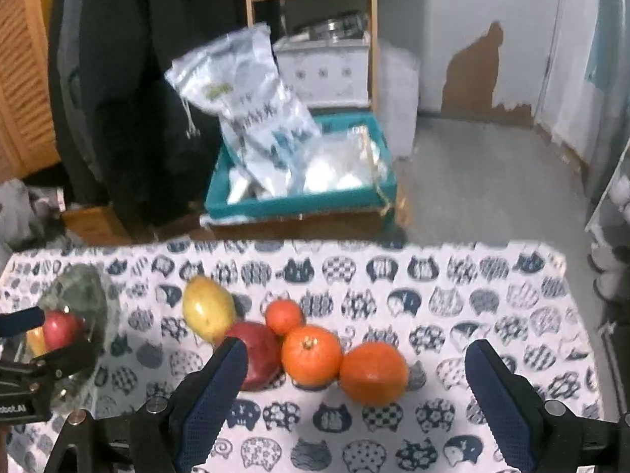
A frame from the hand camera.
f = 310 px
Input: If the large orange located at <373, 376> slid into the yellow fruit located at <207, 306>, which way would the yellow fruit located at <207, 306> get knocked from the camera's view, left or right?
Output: left
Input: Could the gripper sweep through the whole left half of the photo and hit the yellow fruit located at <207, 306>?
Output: yes
